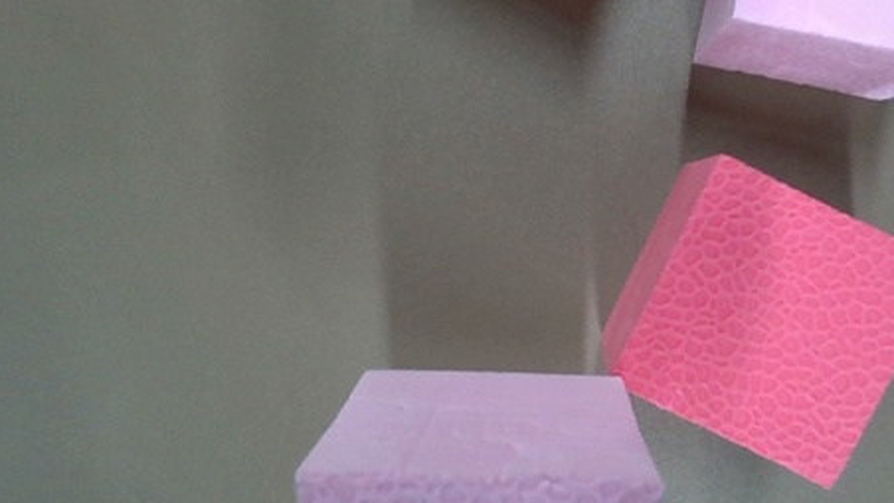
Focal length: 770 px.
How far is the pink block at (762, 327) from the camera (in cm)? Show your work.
Physical size ≈ 5.8 cm
Endpoints: (713, 430), (822, 205)
Size in the image = √((822 - 713)² + (430 - 205)²) = 250 px
Distance from the camera = focal length × physical size / size in the image = 770 × 5.8 / 250 = 17.9 cm
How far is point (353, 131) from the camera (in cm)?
24.2
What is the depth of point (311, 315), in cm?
24.7
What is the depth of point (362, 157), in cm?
24.2
